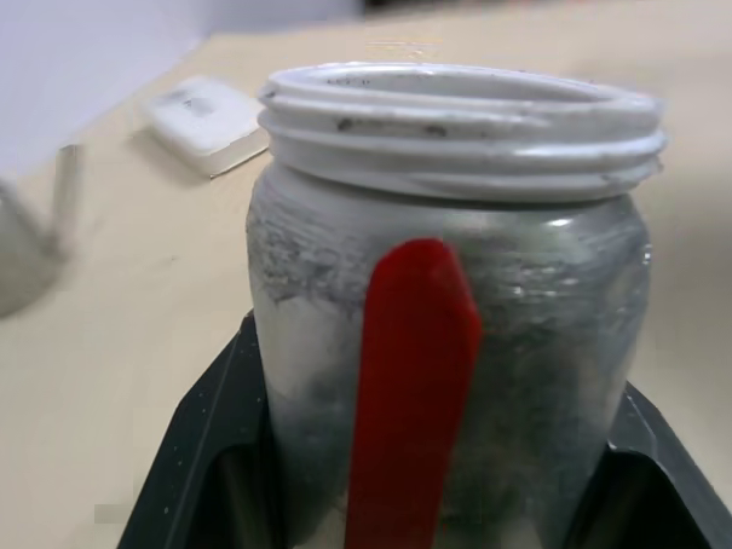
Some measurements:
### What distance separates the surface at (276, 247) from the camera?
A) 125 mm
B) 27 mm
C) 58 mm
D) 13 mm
C

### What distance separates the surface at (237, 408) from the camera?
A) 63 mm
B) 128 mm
A

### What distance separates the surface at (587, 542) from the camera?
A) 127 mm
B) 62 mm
B

